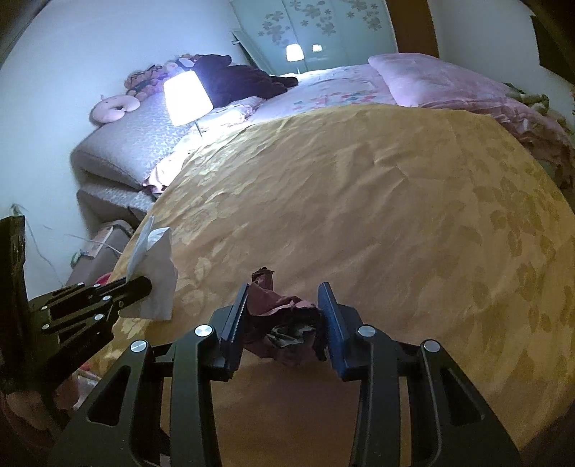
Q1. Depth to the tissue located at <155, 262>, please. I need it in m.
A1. Close to 0.160 meters.

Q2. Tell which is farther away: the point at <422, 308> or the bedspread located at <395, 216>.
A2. That would be the bedspread located at <395, 216>.

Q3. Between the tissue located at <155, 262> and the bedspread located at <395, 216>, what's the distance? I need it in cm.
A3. 20.2 centimeters

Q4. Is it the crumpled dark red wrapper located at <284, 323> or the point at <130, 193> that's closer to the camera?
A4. Going with the crumpled dark red wrapper located at <284, 323>.

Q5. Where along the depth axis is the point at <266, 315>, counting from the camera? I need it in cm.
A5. 9.8 centimeters, roughly.

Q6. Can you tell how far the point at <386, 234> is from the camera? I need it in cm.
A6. Roughly 15.6 centimeters.

